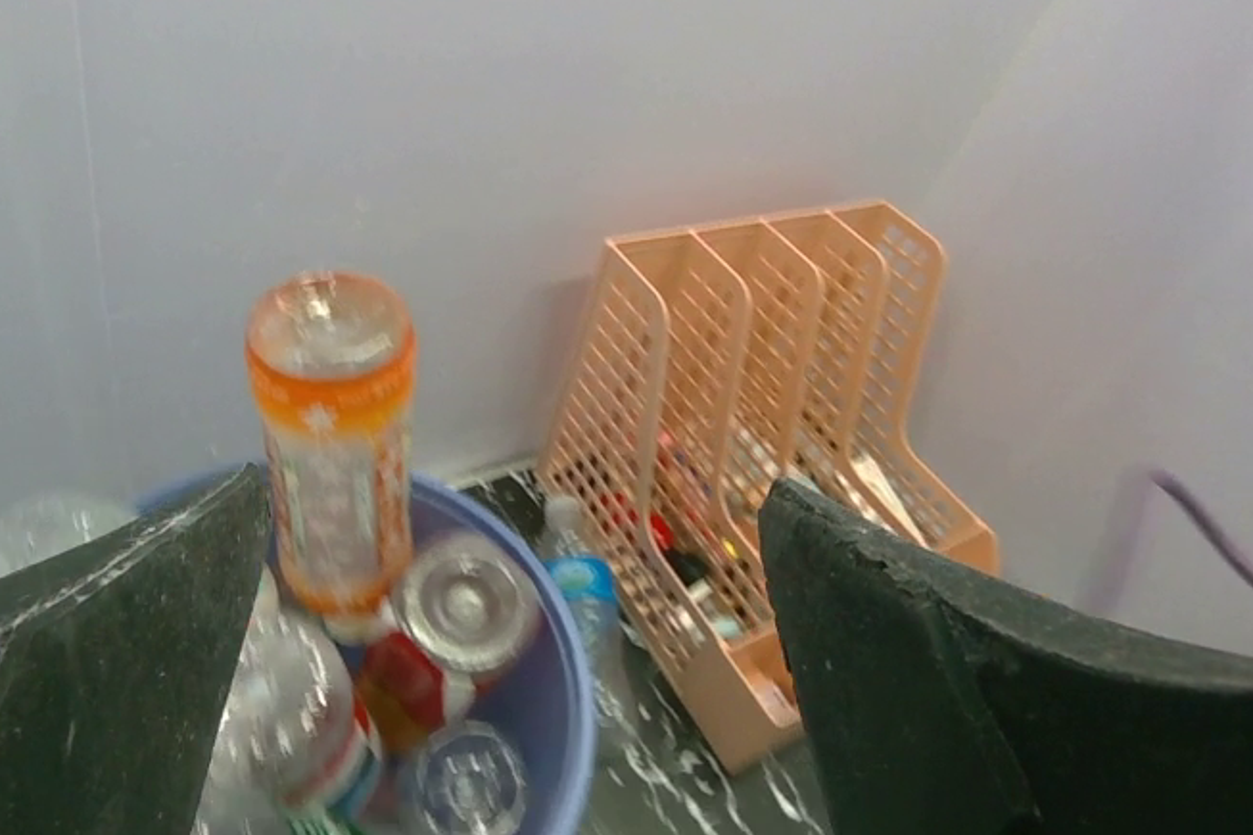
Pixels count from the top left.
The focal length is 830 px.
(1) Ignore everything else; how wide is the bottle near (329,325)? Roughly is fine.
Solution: Probably around 0.06 m.
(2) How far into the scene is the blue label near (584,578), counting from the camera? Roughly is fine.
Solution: Its depth is about 0.66 m.
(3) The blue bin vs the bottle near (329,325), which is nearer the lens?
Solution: That would be the bottle.
